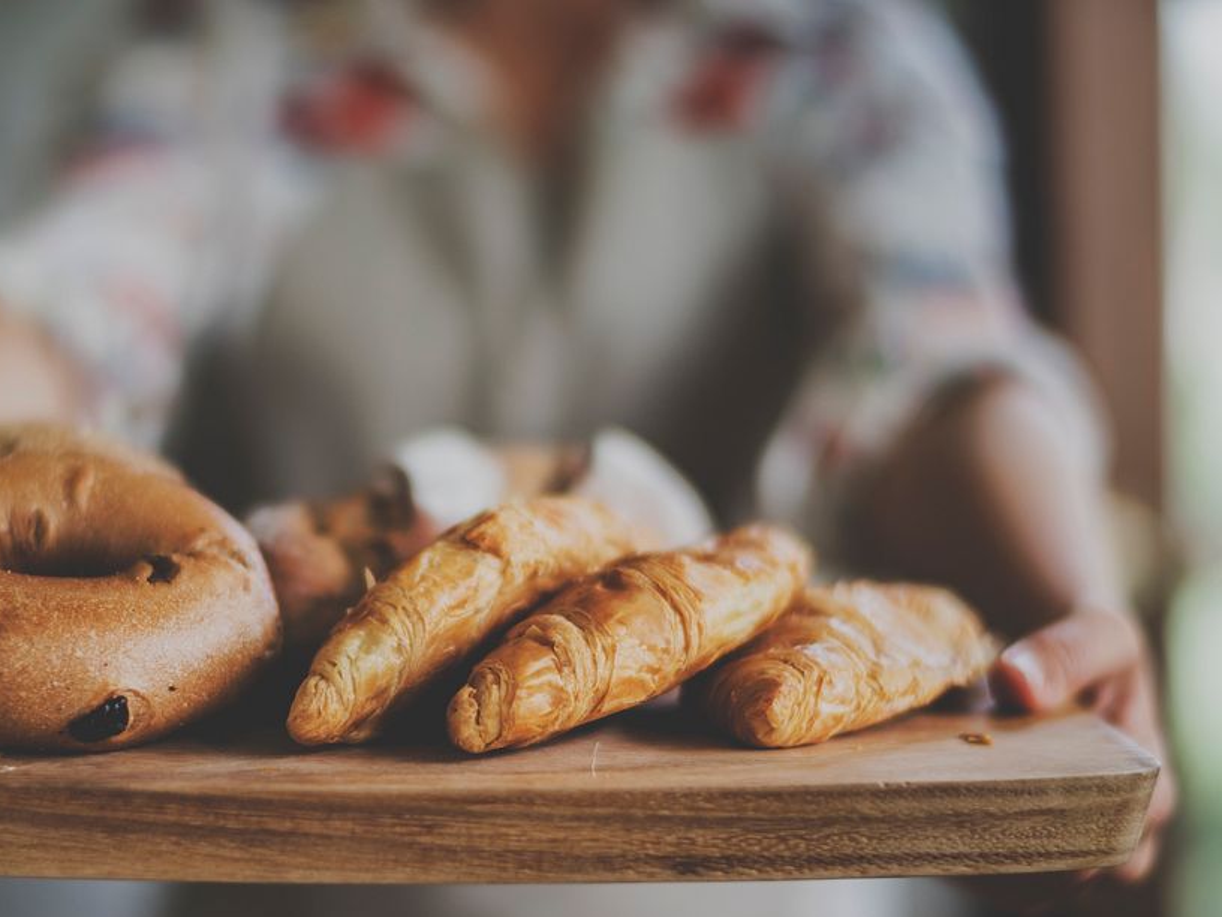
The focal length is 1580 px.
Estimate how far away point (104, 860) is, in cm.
36.4
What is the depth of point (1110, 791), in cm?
37.1
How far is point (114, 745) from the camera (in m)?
0.381
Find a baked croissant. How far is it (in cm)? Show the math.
Pixel: (628, 636)
Edge pixels: (448, 728), (804, 546)
Span in the image = √((804 − 448)² + (728 − 546)²) = 400 px
True span ≈ 9.8 cm
Depth = focal length × true span ÷ span in the image = 1580 × 9.8 ÷ 400 = 38.7 cm
